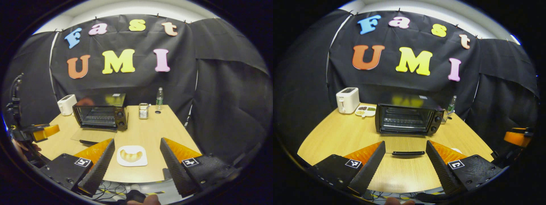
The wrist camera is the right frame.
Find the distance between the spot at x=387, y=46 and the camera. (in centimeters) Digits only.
64.2

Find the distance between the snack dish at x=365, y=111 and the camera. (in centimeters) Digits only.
57.0

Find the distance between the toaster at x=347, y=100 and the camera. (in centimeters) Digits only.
47.5

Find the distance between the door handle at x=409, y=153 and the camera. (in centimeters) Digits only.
29.5

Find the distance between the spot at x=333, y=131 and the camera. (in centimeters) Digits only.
31.9

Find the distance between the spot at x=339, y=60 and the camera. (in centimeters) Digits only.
55.6

